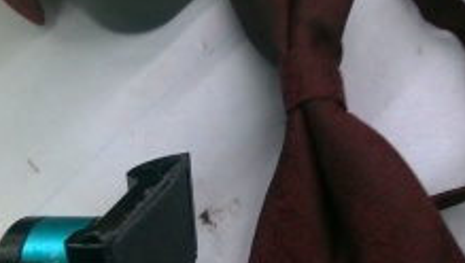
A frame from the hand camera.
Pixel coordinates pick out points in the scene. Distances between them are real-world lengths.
How far off is the spot at 185,164 from the spot at 268,126? Reply in plain English. -> distance from the spot at 268,126 to the spot at 185,164 is roughly 4.7 centimetres
How far is the spot at 188,92 from where the picture was taken? Reply in plain English. -> The depth of the spot at 188,92 is 15.1 centimetres.
How much distance separates the camera from the spot at 398,128? Reply in plain English. -> The distance from the camera to the spot at 398,128 comes out to 13.5 centimetres.
Measure how much further back the spot at 104,151 is relative to the spot at 185,164. Reply in plain English. -> How much farther the spot at 104,151 is than the spot at 185,164 from the camera: 4.6 centimetres.
